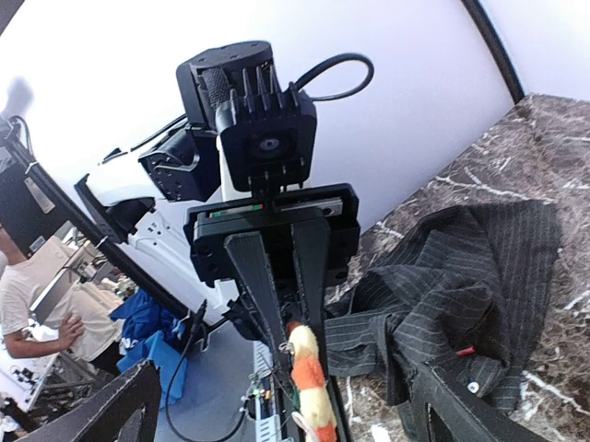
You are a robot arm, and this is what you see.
distance camera to the spot at 504,174 ... 47.2 cm
the spot at 264,21 observed depth ... 52.4 cm
3D distance between the spot at 504,174 and the spot at 339,226 ... 46.9 cm
